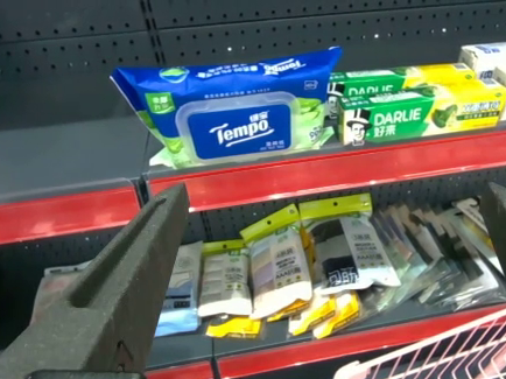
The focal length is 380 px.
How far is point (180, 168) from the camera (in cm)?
40.9
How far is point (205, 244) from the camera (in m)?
0.840
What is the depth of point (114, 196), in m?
0.409
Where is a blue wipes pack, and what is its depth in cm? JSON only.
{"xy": [230, 112], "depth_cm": 36.5}
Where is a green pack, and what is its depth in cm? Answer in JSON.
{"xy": [382, 118], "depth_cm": 44.2}
